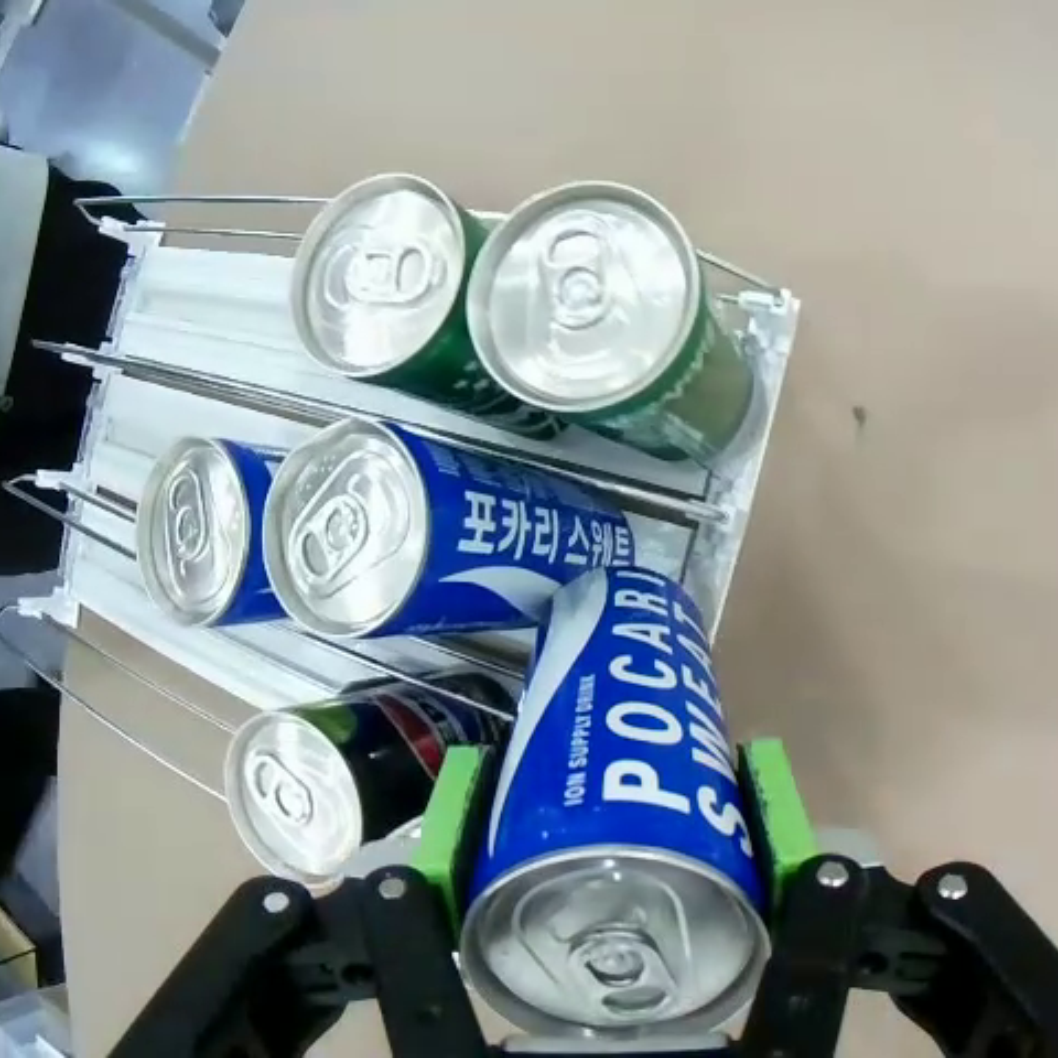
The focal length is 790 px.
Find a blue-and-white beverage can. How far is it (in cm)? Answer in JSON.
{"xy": [611, 920], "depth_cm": 10.7}
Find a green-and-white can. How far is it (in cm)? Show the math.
Position in the image: (594, 320)
Endpoints: (578, 422), (664, 207)
Apparent size = sqrt((664 - 578)^2 + (422 - 207)^2) = 232 px
Actual size: about 5.1 cm
Depth = focal length * actual size / apparent size = 790 * 5.1 / 232 = 17.4 cm
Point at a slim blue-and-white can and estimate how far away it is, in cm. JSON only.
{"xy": [206, 490], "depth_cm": 19.6}
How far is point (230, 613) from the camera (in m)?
0.20
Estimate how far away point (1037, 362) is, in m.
0.27
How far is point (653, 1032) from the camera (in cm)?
11.1
